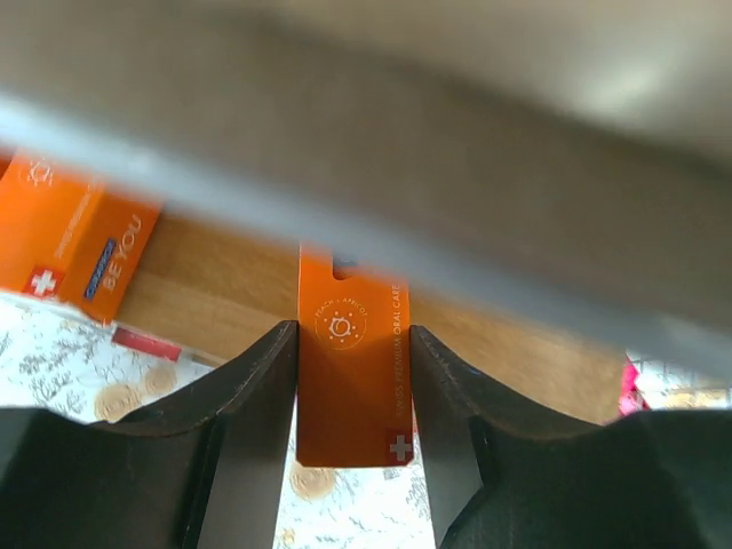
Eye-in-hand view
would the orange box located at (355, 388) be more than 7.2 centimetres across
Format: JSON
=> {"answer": false}
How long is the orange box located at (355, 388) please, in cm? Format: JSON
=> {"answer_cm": 6.4}
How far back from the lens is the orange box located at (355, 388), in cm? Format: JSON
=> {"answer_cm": 13.8}
